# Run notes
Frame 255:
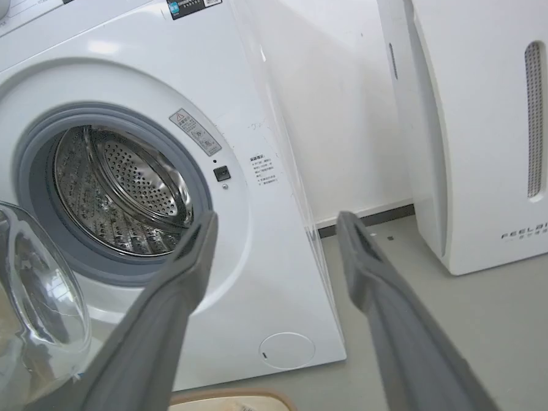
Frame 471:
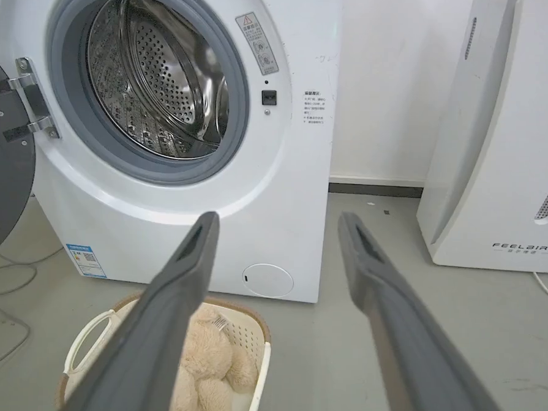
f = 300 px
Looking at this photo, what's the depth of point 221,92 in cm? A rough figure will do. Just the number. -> 82
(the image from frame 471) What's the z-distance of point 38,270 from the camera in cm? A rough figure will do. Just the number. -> 84
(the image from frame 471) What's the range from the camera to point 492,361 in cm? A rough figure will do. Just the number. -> 59
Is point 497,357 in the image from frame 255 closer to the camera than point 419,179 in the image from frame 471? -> Yes.
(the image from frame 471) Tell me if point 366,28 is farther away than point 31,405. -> Yes.
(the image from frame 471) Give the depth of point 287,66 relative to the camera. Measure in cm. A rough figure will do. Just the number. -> 41
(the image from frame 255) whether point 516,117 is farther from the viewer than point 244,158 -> Yes.
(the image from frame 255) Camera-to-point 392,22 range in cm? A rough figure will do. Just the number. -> 58
